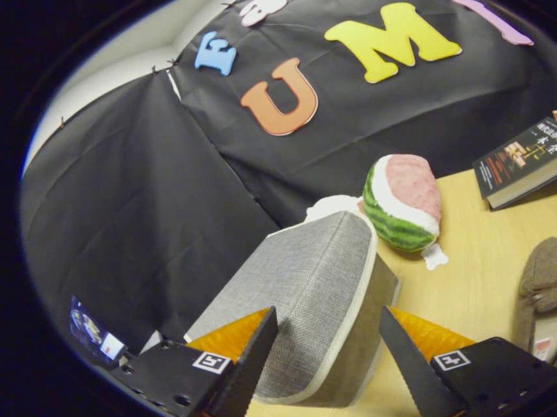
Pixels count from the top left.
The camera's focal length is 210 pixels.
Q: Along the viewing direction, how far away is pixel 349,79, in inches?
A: 20.9 in
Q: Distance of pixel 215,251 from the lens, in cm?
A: 95.3 cm
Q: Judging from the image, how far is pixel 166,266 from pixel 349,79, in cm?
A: 110.6 cm
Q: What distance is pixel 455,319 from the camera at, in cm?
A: 14.9 cm
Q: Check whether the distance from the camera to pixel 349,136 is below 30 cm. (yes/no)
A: no
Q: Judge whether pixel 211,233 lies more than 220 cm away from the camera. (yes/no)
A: no
